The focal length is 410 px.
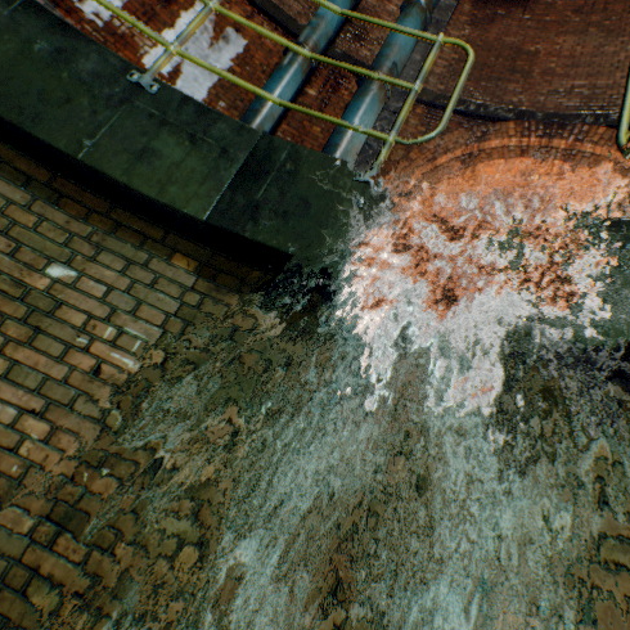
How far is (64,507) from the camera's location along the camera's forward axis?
2.07 m

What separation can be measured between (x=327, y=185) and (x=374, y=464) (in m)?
1.48

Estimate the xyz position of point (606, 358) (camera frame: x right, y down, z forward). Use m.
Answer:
(1.25, 0.18, 1.69)

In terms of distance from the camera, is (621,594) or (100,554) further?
(100,554)

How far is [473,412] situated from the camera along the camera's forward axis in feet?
6.37

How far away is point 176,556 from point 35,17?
9.46ft

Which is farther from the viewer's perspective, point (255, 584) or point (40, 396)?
point (40, 396)

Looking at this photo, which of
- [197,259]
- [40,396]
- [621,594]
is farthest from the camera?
[197,259]

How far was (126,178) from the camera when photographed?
2.24 m

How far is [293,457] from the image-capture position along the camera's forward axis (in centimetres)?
207

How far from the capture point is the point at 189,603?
1904mm

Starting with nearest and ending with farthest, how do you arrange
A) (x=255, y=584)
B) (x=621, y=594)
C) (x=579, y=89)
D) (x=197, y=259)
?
1. (x=621, y=594)
2. (x=255, y=584)
3. (x=197, y=259)
4. (x=579, y=89)

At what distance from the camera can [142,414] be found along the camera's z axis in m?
2.20

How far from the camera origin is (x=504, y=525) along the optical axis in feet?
5.55

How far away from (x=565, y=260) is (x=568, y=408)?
7644mm

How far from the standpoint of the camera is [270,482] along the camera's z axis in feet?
6.70

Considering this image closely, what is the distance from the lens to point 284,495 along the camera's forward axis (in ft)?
6.57

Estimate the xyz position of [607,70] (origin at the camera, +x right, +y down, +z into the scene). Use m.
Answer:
(5.08, -4.25, 6.61)

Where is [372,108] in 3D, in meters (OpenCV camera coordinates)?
(0.91, -3.26, 6.28)

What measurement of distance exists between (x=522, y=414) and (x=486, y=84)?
24.4ft

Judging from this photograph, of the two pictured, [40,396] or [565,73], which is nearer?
[40,396]

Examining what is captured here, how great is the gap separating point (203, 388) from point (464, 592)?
4.90ft

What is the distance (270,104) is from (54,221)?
175 inches
